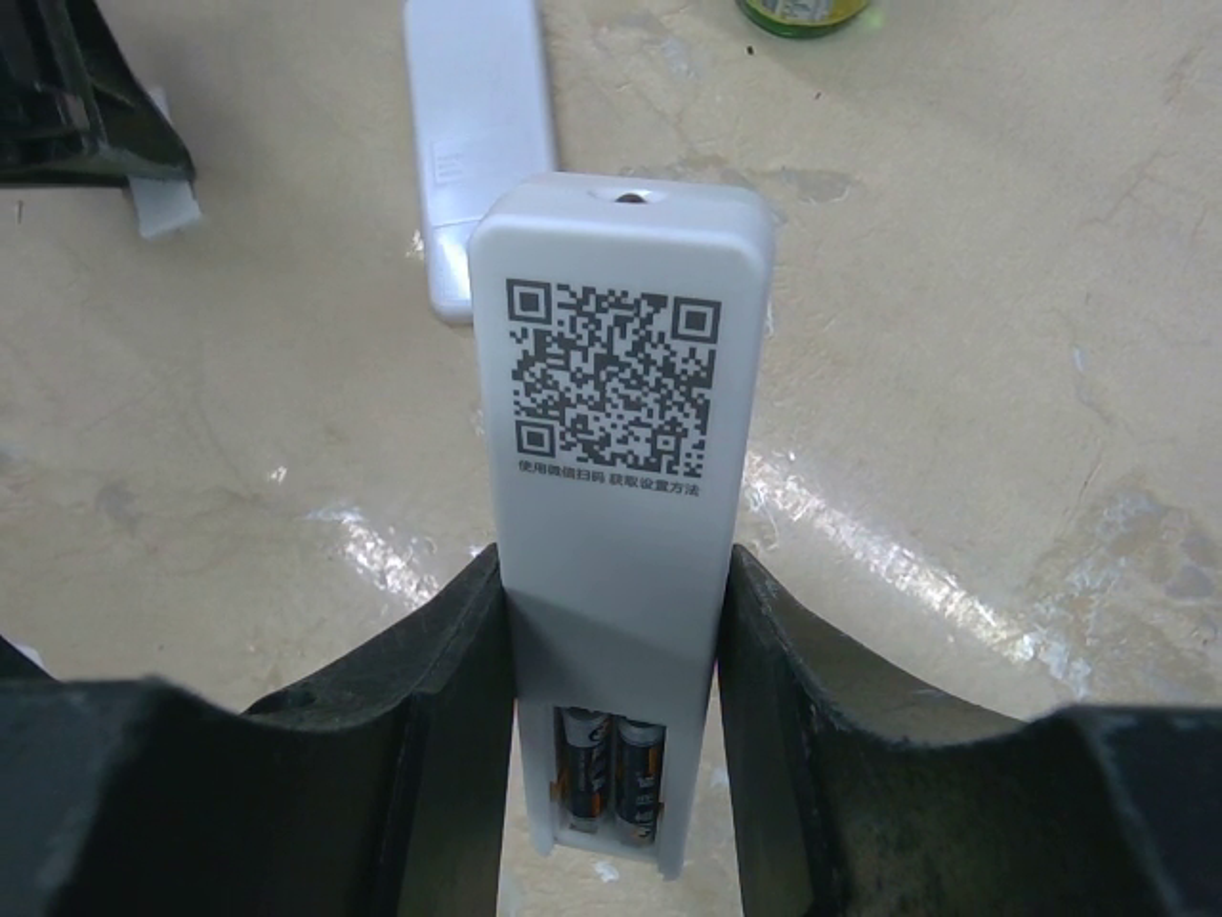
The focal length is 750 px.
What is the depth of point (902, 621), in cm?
27.1
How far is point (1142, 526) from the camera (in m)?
0.267
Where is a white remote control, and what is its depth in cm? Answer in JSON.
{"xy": [621, 291], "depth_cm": 8.5}
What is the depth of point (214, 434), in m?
0.299
